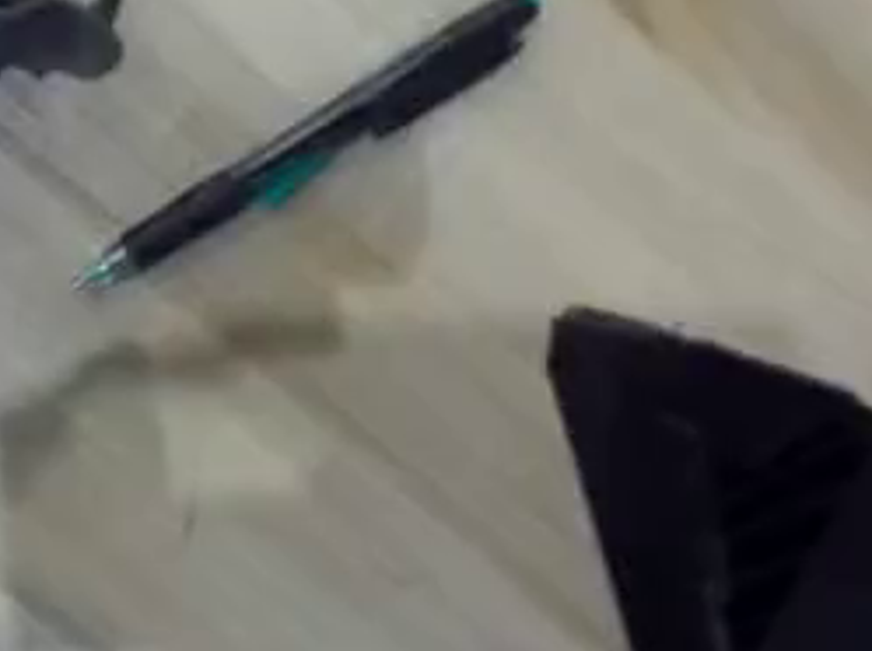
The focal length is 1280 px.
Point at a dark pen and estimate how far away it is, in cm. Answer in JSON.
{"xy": [316, 134], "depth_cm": 33.9}
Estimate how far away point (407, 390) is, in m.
0.348
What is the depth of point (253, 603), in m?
0.346
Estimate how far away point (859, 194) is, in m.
0.352
